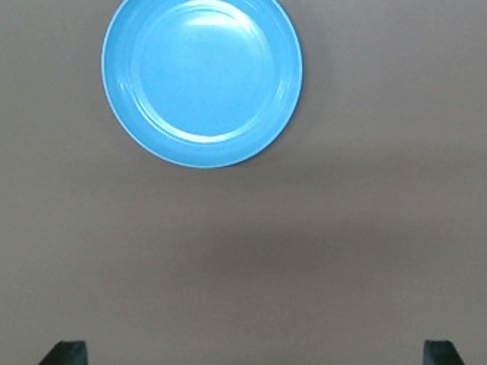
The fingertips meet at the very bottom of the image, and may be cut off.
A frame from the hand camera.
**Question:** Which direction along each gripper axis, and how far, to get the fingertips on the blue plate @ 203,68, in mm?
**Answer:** Estimate: 82 mm left, 97 mm up and 421 mm forward.

